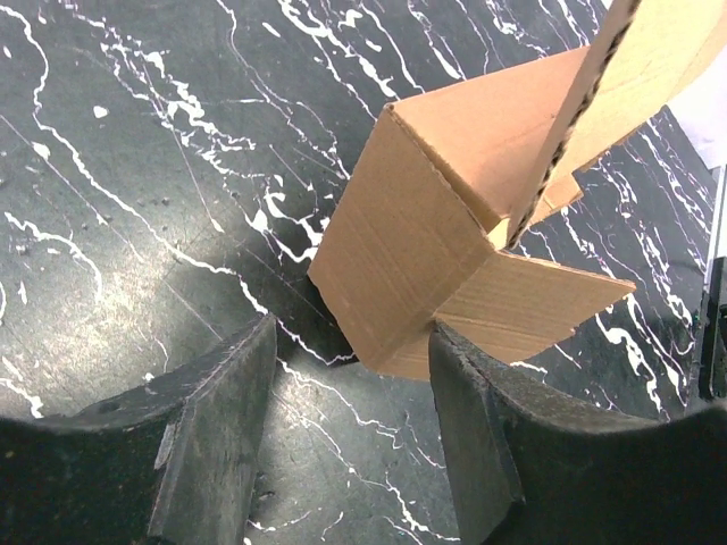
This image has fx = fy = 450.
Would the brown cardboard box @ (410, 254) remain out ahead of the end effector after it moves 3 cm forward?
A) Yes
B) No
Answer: B
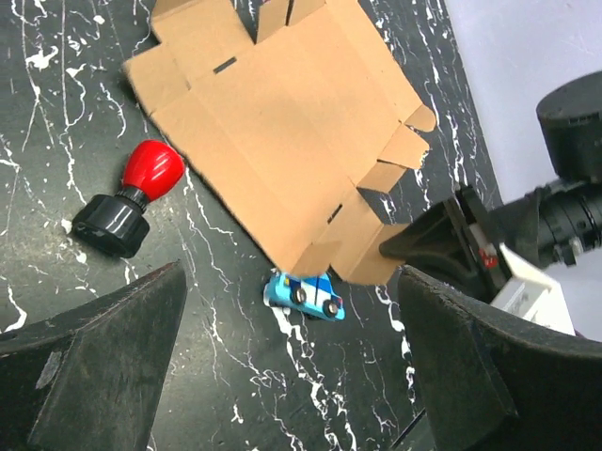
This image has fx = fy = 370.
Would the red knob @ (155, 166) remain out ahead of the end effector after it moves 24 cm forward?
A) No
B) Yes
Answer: A
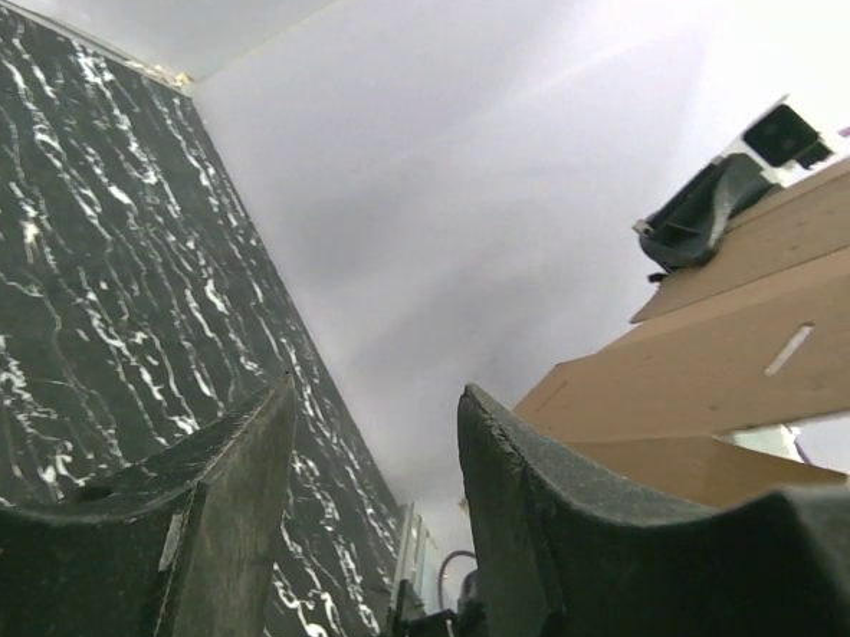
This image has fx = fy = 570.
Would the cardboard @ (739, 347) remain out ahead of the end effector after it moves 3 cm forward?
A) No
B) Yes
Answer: B
